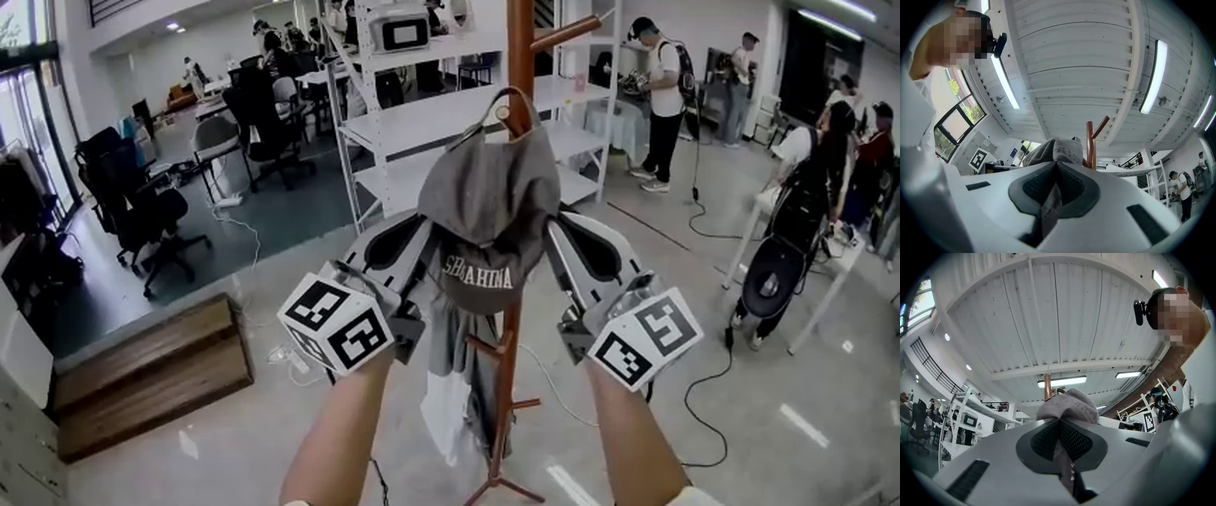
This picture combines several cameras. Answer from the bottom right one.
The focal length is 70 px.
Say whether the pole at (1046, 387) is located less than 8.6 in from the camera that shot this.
No
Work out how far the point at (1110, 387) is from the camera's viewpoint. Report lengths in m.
3.112 m
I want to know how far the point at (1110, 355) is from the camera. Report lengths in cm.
170.7 cm
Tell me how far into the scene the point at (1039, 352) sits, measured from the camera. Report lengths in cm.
150.3 cm
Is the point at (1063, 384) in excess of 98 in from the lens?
No
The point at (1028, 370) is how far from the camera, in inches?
66.2 in
